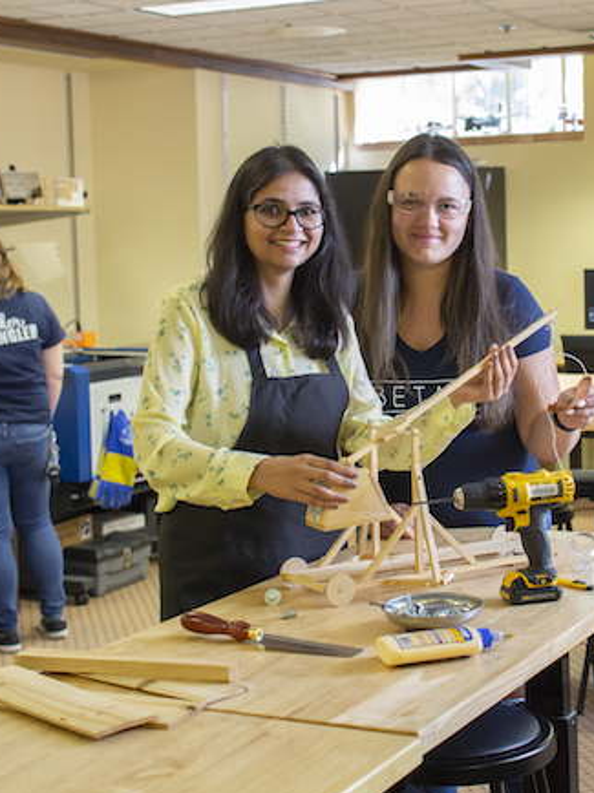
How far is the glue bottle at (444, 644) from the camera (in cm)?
161.7
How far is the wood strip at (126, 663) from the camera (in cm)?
157.4
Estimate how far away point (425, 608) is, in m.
1.782
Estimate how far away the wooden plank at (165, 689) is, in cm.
152.8
